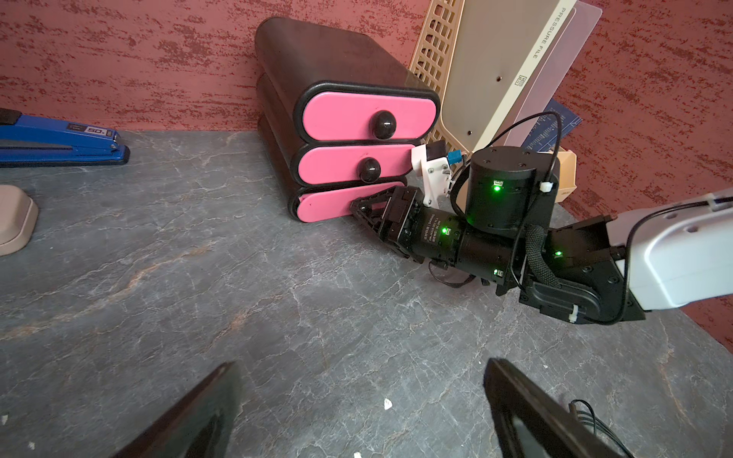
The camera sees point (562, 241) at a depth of 9.4 in.
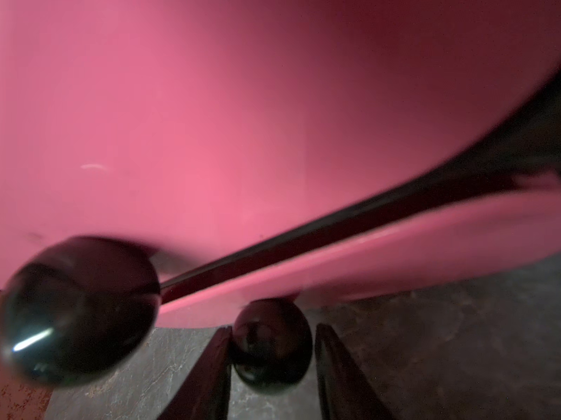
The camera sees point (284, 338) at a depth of 3.2 in.
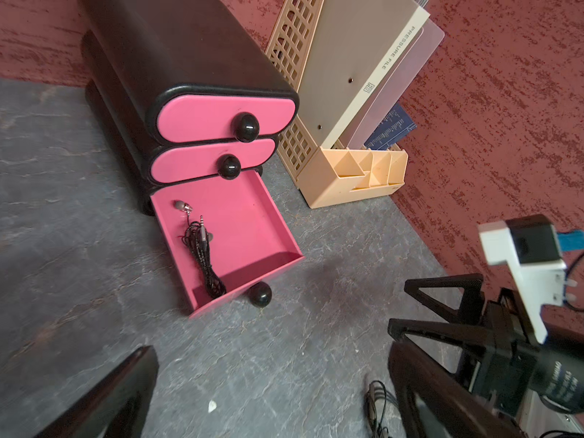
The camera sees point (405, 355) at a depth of 3.5 in.
